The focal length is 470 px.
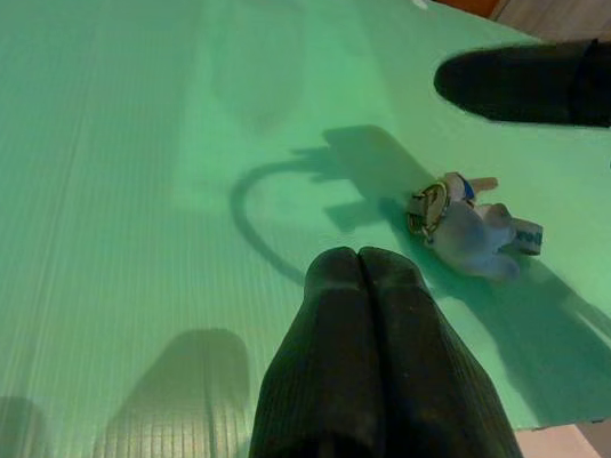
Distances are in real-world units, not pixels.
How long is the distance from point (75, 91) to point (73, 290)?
0.108 metres

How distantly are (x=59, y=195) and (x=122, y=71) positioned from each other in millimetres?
91

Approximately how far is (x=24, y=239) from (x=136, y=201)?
40 mm

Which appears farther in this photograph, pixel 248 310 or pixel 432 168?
pixel 432 168

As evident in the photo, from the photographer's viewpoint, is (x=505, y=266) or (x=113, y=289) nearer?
(x=113, y=289)

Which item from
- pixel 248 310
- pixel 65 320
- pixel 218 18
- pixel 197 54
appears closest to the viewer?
pixel 65 320

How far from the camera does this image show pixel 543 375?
0.637 ft

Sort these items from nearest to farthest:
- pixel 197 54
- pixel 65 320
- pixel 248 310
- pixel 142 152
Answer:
pixel 65 320 → pixel 248 310 → pixel 142 152 → pixel 197 54

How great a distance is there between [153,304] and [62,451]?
49mm

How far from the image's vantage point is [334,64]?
315mm

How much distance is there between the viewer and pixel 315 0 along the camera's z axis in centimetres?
38.6

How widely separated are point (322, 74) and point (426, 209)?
128 millimetres

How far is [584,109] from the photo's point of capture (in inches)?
5.72

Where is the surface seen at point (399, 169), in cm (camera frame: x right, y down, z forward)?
(5.2, -3.3, 25.7)

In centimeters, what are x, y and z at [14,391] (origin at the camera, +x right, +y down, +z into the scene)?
(-7.8, 4.3, 12.7)

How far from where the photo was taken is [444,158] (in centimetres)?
28.2

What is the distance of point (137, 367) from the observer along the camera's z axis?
0.141m

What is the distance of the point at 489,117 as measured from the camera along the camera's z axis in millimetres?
172

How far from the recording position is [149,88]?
233 millimetres

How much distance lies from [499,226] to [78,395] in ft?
0.566

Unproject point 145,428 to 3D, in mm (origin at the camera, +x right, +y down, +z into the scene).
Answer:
(-44, 56, 131)

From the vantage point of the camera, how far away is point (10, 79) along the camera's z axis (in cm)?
20.7
